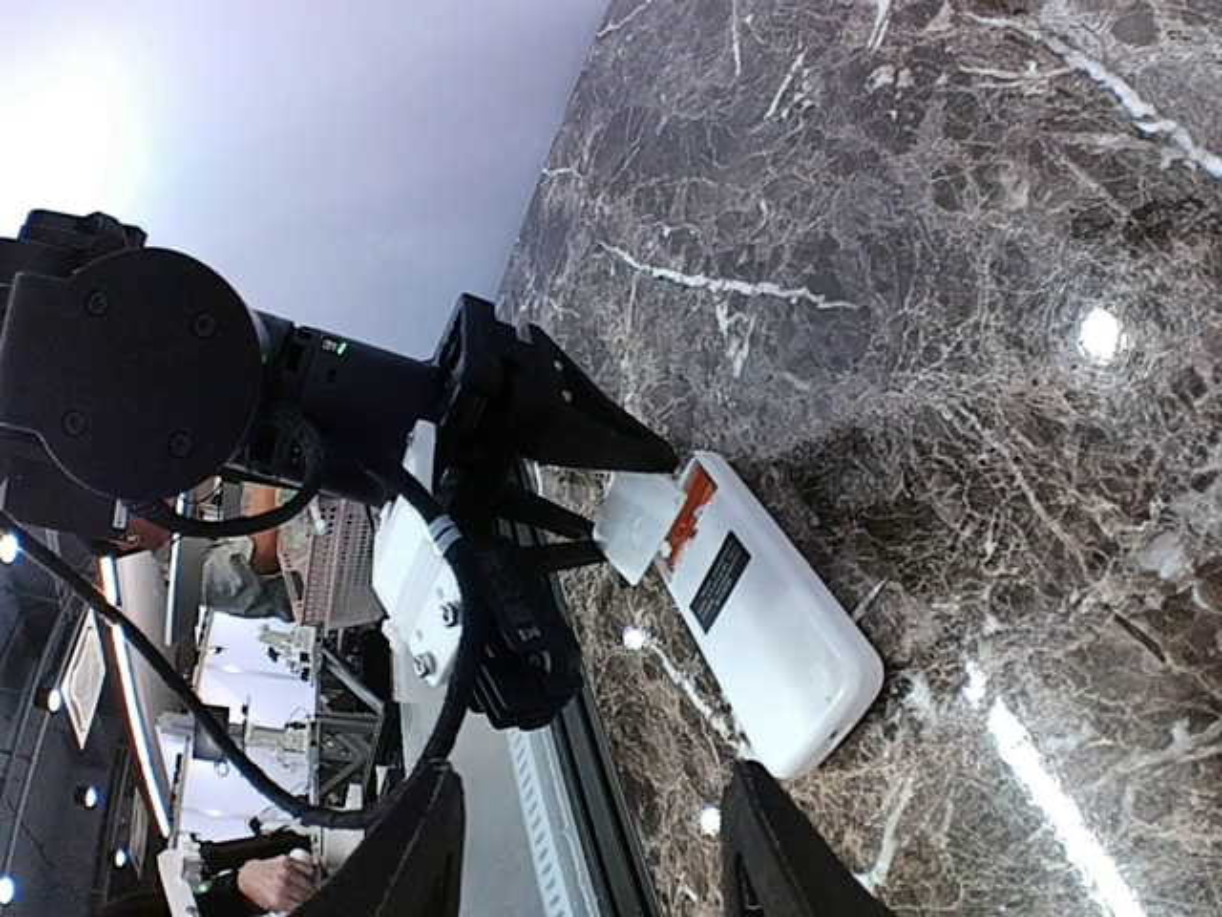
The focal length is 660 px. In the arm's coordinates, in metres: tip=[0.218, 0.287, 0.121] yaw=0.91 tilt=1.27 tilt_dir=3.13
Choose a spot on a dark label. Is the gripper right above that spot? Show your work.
Dark label: pixel (728, 568)
Spot straight below the gripper: (984, 737)
Offset right in the picture ≈ -0.086 m
Offset up in the picture ≈ 0.068 m
Picture right, in the arm's axes = (cos(yaw), sin(yaw)) = (cos(0.91), sin(0.91)) = (0.614, 0.790)
Picture up, in the arm's axes = (-sin(yaw), cos(yaw)) = (-0.790, 0.614)
Move = offset right × picture right + offset up × picture up = -0.086 × (0.614, 0.790) + 0.068 × (-0.790, 0.614) = (-0.107, -0.026) m
New position = tip + move = (0.218, 0.287) + (-0.107, -0.026) = (0.111, 0.261) m
Distance to move = √((-0.107)² + (-0.026)²) = 0.110 m
Lined up (within 0.02 m)? 0.110 ≥ 0.02, so no
